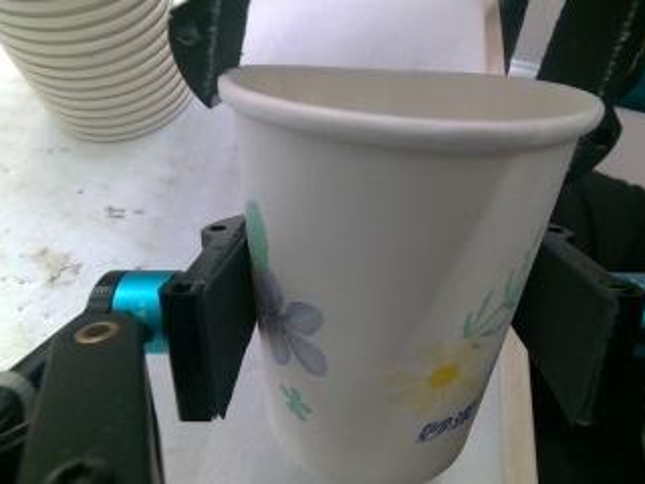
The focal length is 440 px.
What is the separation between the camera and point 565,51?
0.290 ft

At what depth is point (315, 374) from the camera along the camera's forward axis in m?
0.076

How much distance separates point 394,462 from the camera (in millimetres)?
85

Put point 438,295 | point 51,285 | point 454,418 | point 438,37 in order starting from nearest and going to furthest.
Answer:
point 438,295 < point 454,418 < point 51,285 < point 438,37

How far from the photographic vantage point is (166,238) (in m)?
0.186

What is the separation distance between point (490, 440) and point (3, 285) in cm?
19.2

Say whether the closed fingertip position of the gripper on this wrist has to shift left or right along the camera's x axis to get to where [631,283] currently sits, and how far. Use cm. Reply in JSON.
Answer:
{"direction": "right", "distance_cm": 3.4}

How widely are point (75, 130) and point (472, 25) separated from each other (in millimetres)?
228

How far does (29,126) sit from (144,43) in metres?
0.082

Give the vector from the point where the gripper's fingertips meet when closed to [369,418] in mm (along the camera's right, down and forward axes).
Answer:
(-6, 24, -36)

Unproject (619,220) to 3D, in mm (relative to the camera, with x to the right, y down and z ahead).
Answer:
(213, -15, 302)

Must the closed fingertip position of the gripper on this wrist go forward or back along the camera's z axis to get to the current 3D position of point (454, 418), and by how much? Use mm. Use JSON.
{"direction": "back", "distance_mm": 30}

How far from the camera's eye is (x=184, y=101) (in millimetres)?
221

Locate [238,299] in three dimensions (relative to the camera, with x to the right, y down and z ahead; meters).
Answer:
(-0.016, 0.011, 0.085)

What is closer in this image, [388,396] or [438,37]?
[388,396]

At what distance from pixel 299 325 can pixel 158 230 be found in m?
0.135

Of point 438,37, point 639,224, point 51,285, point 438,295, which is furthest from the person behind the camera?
point 639,224

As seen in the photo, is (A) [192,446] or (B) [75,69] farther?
(B) [75,69]

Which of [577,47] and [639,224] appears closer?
[577,47]

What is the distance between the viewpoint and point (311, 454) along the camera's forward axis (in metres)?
0.091

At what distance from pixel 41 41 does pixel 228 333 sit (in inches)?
6.07

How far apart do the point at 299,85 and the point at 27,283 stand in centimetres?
14.6

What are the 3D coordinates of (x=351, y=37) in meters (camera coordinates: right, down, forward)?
(0.017, -0.119, 0.254)

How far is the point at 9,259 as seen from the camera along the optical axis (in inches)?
7.17

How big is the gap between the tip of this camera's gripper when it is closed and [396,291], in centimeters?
5.3

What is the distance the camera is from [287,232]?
6.4cm

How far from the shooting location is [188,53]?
0.072 meters
